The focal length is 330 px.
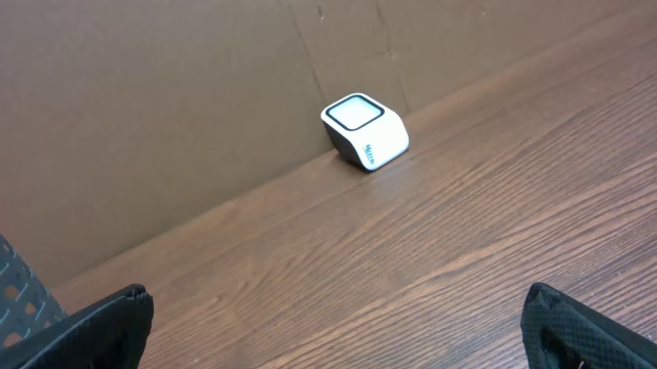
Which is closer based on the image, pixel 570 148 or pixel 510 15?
pixel 570 148

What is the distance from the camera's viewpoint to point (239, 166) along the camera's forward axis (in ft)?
2.044

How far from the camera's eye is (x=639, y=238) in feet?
0.853

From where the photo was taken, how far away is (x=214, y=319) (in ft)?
1.203

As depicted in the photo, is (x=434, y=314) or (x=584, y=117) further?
(x=584, y=117)

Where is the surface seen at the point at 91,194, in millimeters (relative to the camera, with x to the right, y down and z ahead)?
(-420, 16, 584)

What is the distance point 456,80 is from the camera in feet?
2.143

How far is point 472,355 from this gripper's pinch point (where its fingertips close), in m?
0.194

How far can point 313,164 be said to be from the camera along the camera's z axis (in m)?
0.616

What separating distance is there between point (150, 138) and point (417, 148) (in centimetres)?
44.6

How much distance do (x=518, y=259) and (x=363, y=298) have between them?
0.140m

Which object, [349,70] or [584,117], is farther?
[349,70]

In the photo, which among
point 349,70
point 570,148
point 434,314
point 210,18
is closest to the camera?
point 434,314

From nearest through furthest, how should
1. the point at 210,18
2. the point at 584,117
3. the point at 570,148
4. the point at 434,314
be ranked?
the point at 434,314 < the point at 570,148 < the point at 584,117 < the point at 210,18

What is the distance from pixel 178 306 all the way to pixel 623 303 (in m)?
0.282

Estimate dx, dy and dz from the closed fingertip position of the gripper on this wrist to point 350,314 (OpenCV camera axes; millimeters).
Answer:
(20, 84, 209)

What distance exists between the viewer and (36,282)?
0.291 meters

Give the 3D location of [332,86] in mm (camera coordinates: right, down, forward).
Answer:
(4, -178, 601)

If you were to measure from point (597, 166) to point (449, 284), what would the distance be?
0.681ft

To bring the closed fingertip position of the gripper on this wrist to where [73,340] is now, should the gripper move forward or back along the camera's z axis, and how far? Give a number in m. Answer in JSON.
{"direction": "back", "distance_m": 0.033}

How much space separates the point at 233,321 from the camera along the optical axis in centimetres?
35.3

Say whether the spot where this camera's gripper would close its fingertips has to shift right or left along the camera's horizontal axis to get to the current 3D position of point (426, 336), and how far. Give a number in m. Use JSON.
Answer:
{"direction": "right", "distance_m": 0.077}

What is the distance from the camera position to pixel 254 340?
0.320 meters

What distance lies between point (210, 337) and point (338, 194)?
0.814 ft

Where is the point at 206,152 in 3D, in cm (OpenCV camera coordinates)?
(-22.1, -6.0, 59.9)

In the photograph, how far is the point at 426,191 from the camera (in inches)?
16.45

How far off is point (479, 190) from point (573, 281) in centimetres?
14.6
